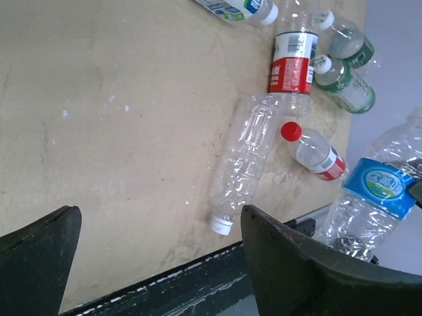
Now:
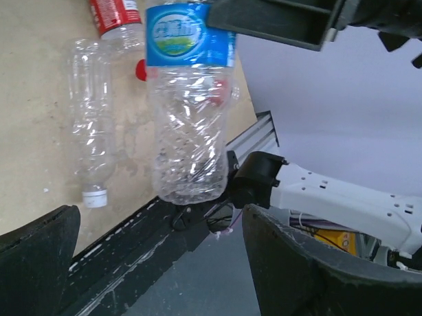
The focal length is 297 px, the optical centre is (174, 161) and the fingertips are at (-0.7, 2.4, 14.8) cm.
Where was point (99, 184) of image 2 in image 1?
[230, 215]
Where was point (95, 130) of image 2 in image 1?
[249, 172]
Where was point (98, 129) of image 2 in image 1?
[252, 172]
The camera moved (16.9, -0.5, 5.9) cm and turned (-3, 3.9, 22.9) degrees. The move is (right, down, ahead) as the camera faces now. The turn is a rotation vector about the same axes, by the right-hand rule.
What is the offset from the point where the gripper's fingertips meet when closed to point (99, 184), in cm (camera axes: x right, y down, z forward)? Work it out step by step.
In image 1: (230, 215)
Lens distortion: small
Without the rotation = (230, 215) rotated by (3, -3.9, -22.9) degrees = (223, 177)
Shift in x = 223 − 99 = 124 px
Pixels from centre = 223 − 174 = 49 px
Depth = (focal length × move right − pixels from centre × move ahead) ÷ shift = (297 × 16.9 − 49 × 5.9) ÷ 124 = (5019.3 − 289.1) ÷ 124 = 4730.2 ÷ 124 = 38.1 cm
Right of the camera = (x − centre x) × depth ÷ focal length = (99 − 174) × 38.1 ÷ 297 = -9.6 cm
Down from the camera = (y − centre y) × depth ÷ focal length = (184 − 161) × 38.1 ÷ 297 = 3.0 cm
Offset = (right, down, depth) − fingertips = (-9.6, 3.0, 38.1) − (-0.7, 2.4, 14.8) = (-8.9, 0.6, 23.3) cm
Between the fingers? no
